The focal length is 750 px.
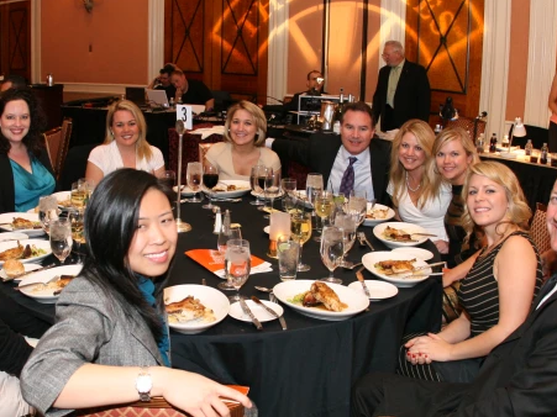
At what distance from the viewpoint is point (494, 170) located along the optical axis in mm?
2817

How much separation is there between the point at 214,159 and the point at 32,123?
109cm

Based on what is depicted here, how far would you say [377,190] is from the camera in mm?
4340

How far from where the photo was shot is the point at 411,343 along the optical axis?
2.74 metres

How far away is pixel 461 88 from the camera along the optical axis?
8507 millimetres

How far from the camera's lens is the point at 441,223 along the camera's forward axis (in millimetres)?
3875

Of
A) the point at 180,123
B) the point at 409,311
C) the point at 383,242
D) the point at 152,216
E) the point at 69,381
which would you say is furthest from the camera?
the point at 180,123

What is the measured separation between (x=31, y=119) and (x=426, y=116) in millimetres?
4968

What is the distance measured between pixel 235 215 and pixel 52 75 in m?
9.64

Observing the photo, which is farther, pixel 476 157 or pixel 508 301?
pixel 476 157

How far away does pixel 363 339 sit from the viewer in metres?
2.45

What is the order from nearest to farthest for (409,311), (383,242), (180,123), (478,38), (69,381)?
1. (69,381)
2. (409,311)
3. (383,242)
4. (180,123)
5. (478,38)

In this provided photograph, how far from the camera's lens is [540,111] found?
7968 mm

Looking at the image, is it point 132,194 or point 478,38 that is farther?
point 478,38

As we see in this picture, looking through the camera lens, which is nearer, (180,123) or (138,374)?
(138,374)

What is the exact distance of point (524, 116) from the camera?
26.6ft

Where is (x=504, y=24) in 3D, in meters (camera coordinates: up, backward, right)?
(1.91, -8.13, 2.34)

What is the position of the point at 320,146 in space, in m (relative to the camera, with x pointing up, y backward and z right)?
(0.37, -4.53, 0.25)

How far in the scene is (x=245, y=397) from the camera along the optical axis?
1651 mm

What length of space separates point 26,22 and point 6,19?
69cm

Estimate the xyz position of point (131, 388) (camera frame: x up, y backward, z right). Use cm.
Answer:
(-36, -146, -29)

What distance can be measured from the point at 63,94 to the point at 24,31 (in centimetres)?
158

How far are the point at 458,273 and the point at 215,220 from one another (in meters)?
1.09
